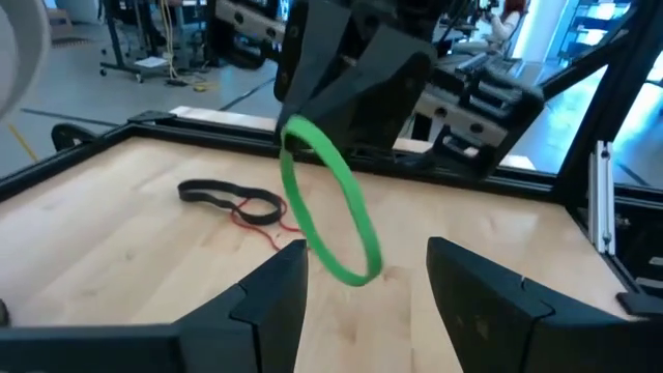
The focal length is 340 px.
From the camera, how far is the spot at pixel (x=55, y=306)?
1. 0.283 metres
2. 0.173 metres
1
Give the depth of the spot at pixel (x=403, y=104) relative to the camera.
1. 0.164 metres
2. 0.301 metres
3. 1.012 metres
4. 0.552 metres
1
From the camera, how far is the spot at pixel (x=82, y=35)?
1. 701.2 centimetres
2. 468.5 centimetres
2
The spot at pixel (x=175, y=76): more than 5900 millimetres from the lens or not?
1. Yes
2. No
2
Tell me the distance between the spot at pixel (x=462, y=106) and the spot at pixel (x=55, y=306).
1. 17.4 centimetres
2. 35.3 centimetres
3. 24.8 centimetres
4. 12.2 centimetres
2
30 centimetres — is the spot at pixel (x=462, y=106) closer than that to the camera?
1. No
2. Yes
2
